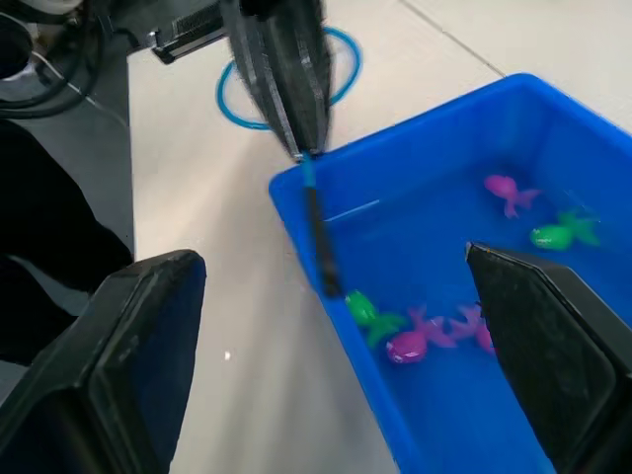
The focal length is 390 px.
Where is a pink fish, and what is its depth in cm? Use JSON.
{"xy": [407, 348], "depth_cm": 20.9}
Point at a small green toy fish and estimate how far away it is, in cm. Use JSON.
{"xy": [380, 325], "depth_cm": 22.3}
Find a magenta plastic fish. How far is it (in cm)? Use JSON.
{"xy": [475, 328], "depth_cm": 21.4}
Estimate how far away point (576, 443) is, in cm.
6.2
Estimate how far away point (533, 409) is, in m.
0.072
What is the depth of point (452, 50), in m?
0.416
